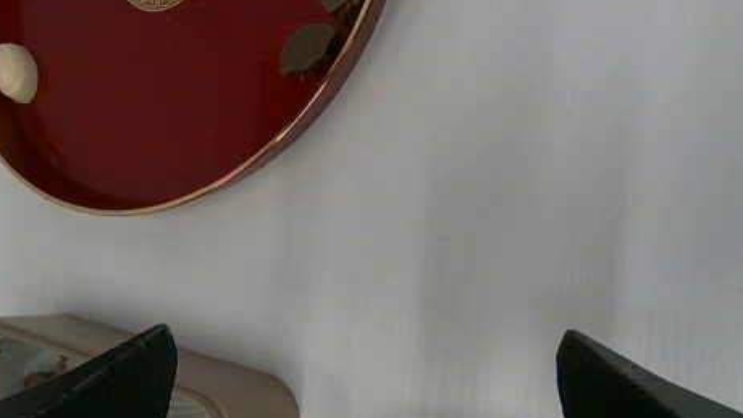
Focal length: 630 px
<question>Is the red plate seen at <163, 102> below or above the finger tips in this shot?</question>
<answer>Above.</answer>
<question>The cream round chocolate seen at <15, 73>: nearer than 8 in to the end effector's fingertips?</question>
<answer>No.</answer>
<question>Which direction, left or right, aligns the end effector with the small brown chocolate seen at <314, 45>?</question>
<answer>Left.</answer>
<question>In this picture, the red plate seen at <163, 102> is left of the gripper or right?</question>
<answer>Left.</answer>
